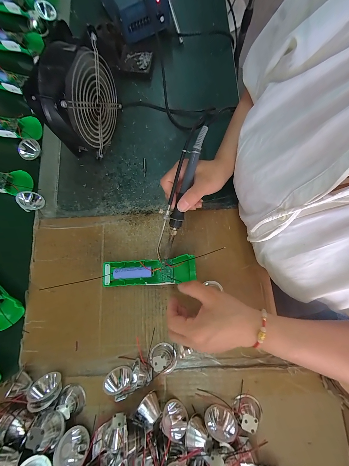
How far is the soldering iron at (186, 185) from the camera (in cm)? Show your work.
Edges: (203, 125), (164, 263)
Real span parallel to the image plane ≈ 21.3 cm
Apparent span = √((203 - 164)² + (263 - 125)²) = 143 px
Focal length ≈ 190 px
Distance = focal length × real span / apparent span = 190 × 21.3 / 143 = 28.3 cm
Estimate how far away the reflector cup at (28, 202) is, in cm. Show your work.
Edges: (15, 201), (45, 201)
Real span parallel to the image plane ≈ 5.6 cm
Apparent span = 45 - 15 = 30 px
Distance = focal length × real span / apparent span = 190 × 5.6 / 30 = 35.5 cm
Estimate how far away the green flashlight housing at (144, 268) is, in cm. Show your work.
Edges: (102, 277), (196, 267)
Real span parallel to the image plane ≈ 16.1 cm
Apparent span = √((196 - 102)² + (277 - 267)²) = 95 px
Distance = focal length × real span / apparent span = 190 × 16.1 / 95 = 32.2 cm
